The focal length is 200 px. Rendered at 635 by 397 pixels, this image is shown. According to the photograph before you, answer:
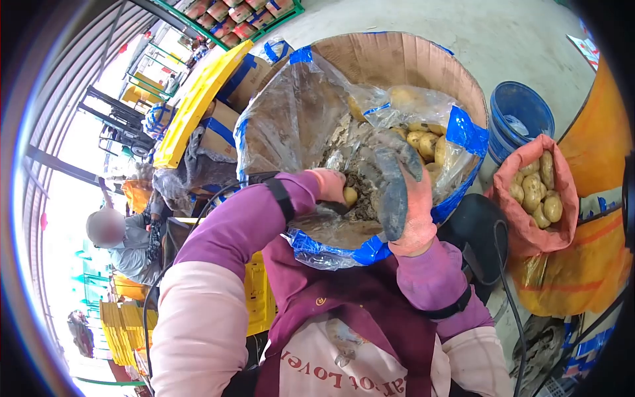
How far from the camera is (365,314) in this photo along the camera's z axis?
213 millimetres

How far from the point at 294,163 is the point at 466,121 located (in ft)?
1.320

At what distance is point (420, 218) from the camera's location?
203mm

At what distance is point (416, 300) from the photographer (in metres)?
0.232

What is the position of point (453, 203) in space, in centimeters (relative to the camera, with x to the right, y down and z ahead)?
(17.8, 0.3, 24.9)

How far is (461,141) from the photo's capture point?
0.211m

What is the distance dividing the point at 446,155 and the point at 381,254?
6.32 inches

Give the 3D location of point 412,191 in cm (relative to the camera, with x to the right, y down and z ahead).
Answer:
(9.0, -1.1, 20.2)

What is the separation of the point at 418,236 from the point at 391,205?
0.046 m

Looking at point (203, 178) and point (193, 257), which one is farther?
point (203, 178)

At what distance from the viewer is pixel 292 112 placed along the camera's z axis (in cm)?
43.8

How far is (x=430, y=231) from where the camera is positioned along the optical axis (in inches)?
8.04

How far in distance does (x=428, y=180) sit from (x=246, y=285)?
625 millimetres

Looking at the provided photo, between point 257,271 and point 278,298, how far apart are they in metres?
0.231

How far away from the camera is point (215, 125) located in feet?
1.929

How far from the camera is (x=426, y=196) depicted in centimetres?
20.6

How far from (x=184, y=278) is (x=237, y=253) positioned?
0.089 m

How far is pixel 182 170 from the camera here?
537mm

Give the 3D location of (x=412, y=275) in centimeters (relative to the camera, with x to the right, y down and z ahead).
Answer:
(10.6, 9.2, 22.8)
